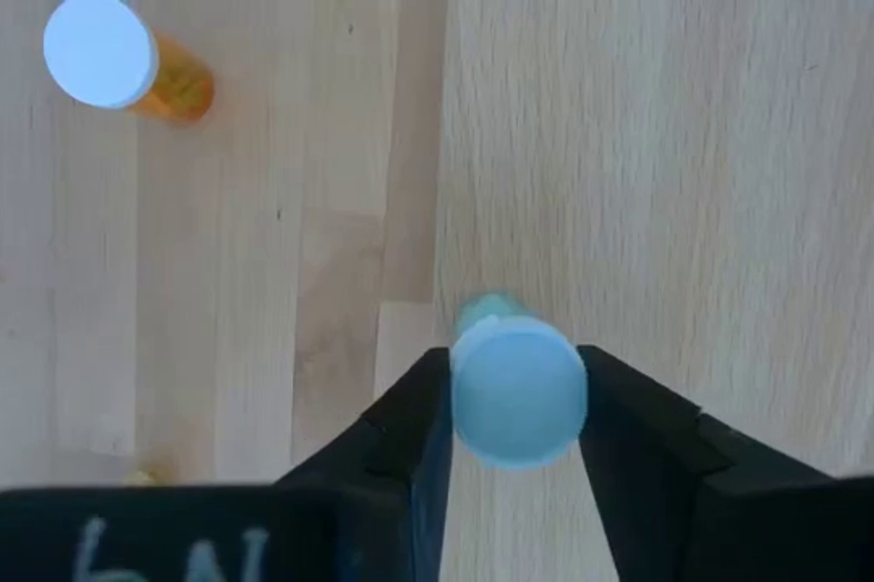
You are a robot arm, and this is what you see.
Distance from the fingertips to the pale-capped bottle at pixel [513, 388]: 0.5 inches.
